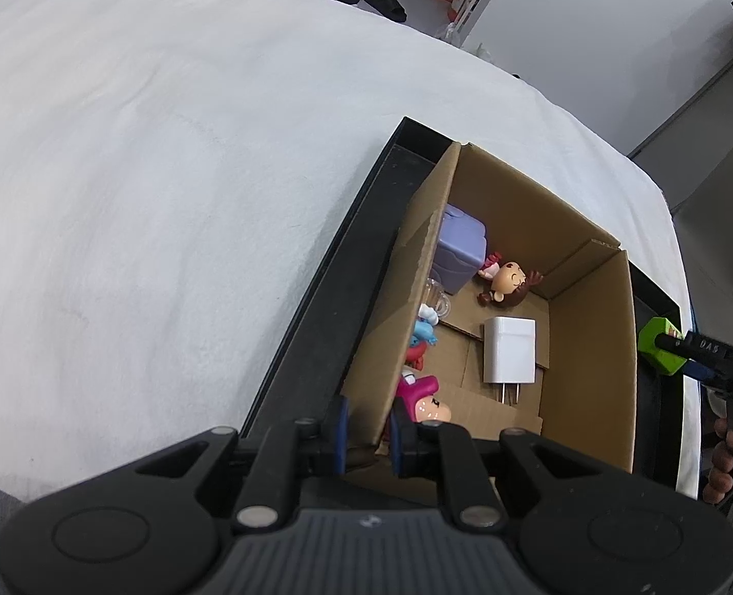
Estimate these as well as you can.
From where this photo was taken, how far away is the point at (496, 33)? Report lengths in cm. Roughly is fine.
110 cm.
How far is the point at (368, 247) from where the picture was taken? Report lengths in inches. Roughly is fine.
11 in.
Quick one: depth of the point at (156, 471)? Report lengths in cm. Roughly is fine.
7 cm.
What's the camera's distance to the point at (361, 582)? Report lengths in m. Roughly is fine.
0.04 m.
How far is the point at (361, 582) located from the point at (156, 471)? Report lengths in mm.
55 mm.
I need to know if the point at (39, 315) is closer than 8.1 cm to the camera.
No.
